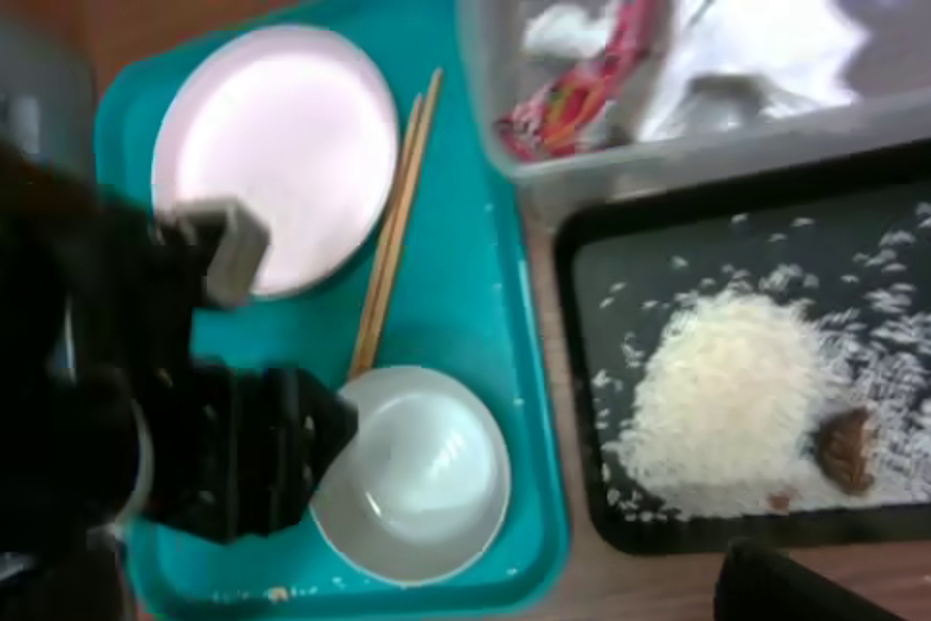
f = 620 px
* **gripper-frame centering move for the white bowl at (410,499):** Left by 0.005m, down by 0.179m.
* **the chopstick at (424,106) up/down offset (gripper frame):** Up by 0.042m.
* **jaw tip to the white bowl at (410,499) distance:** 0.300m.
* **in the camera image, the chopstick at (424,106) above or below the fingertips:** Above.
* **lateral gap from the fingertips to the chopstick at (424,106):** Right by 0.003m.
